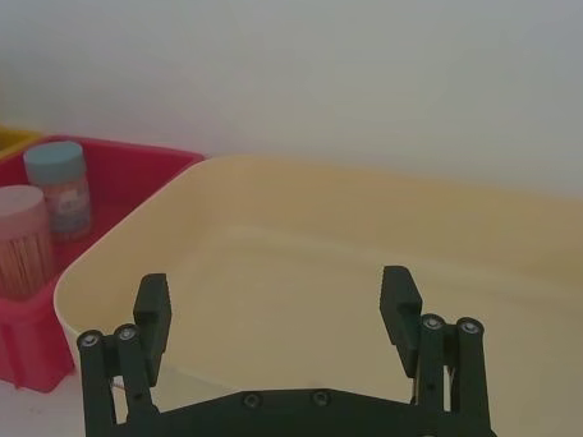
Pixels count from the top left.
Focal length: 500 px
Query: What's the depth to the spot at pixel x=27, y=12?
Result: 18 in
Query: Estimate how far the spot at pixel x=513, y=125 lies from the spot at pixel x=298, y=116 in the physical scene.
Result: 7 in
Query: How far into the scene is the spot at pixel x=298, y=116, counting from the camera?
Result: 17 in
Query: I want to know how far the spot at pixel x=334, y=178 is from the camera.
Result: 17 in
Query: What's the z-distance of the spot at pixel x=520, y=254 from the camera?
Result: 16 in
